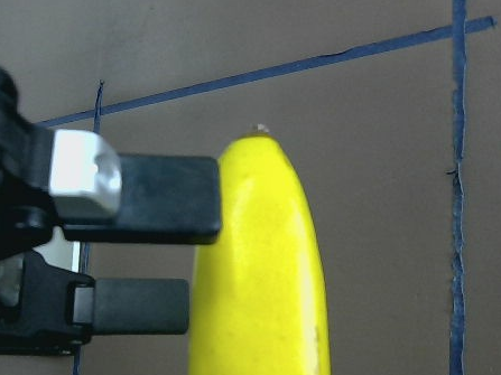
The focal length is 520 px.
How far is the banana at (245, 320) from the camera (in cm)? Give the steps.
Physical size ≈ 3.7 cm
Endpoints: (191, 320), (326, 320)
Size in the image = 326 - 191 = 135 px
Depth = focal length · physical size / size in the image = 520 · 3.7 / 135 = 14.3 cm
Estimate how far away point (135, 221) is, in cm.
14.0
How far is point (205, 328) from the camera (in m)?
0.139
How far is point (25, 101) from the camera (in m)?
0.719
